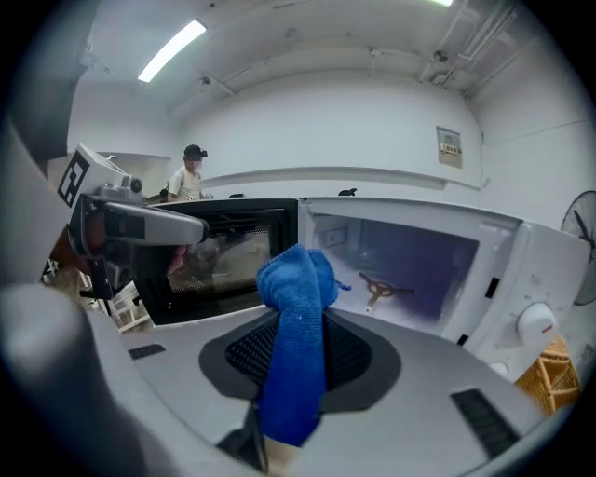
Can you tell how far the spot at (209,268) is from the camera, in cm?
24.5
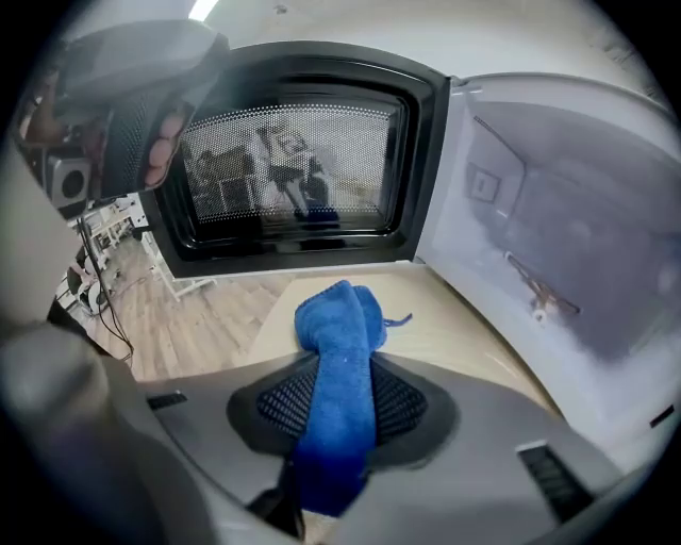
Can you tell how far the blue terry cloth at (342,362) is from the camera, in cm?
9.3
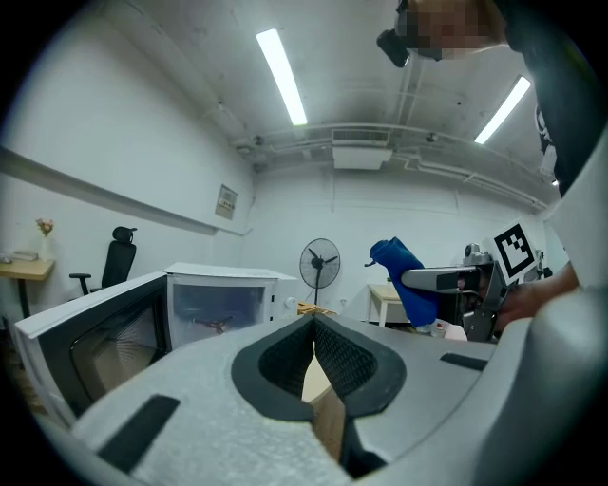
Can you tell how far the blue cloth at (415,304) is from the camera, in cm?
16.9
